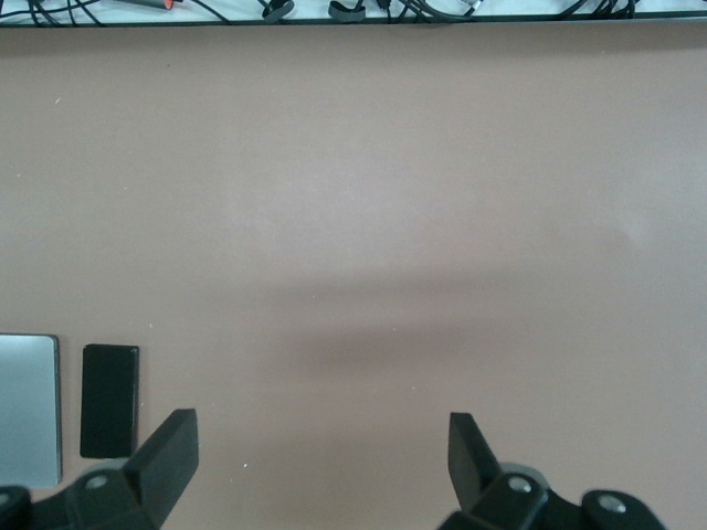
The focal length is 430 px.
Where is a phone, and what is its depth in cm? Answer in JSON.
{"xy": [109, 400], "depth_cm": 57.6}
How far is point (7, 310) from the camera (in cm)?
57.1
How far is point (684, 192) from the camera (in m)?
0.58
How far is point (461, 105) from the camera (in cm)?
56.3
